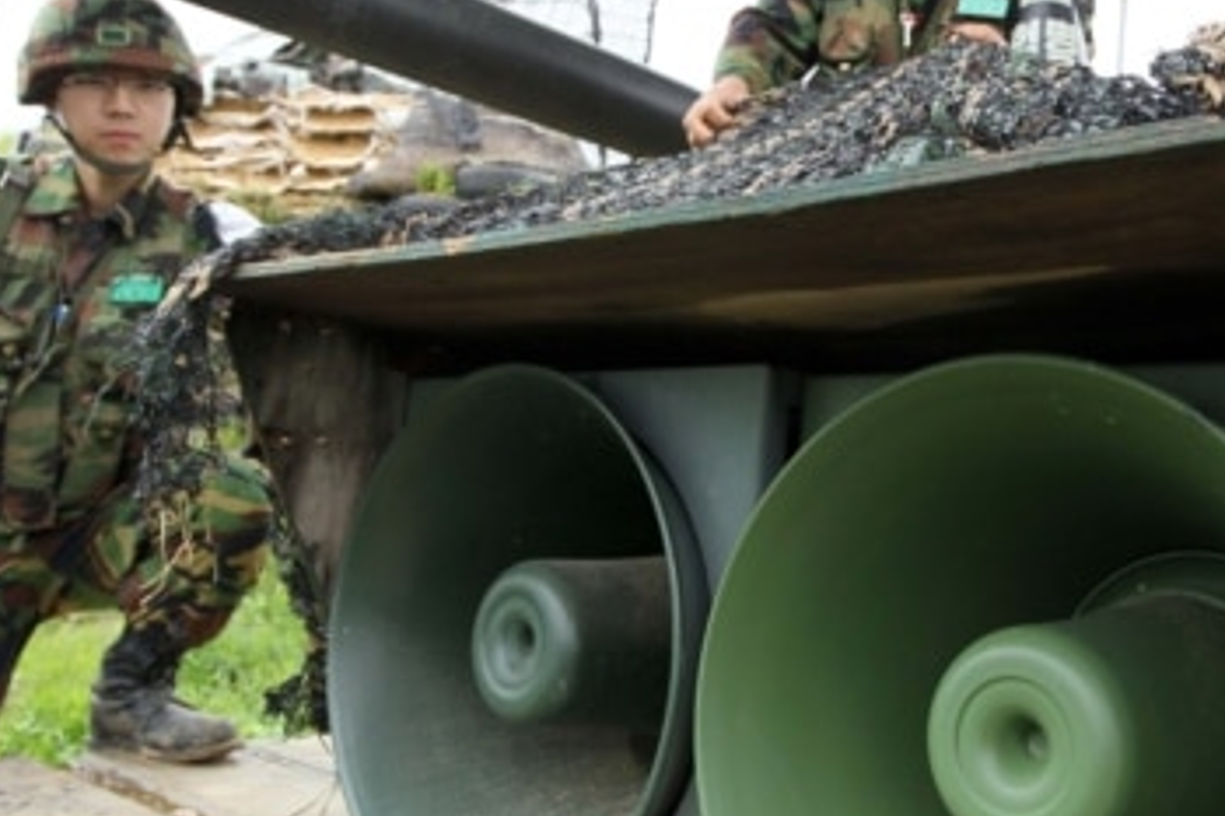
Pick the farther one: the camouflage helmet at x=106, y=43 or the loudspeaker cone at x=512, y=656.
The camouflage helmet.
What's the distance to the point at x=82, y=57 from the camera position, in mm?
About 3284 millimeters.
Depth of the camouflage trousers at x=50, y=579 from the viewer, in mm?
Somewhere near 3287 millimeters.
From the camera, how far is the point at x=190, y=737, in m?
2.911 meters or so.
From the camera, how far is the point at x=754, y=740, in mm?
About 2045 millimeters from the camera.
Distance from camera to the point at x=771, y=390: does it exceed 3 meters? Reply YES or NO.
NO
